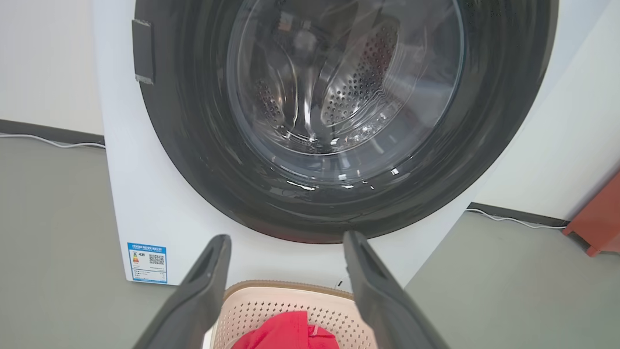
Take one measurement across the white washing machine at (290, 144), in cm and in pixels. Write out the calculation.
Real size ≈ 55.9 cm
Endpoints: (106, 144), (507, 144)
Size in the image = 507 - 106 = 401 px
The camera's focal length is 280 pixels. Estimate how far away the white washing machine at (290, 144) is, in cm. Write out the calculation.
Depth = focal length · real size / size in the image = 280 · 55.9 / 401 = 39.0 cm
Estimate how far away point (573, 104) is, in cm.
86.1
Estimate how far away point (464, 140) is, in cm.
39.4
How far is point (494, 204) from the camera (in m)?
1.115
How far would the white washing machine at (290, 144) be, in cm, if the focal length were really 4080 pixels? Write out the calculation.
Depth = focal length · real size / size in the image = 4080 · 55.9 / 401 = 568.8 cm
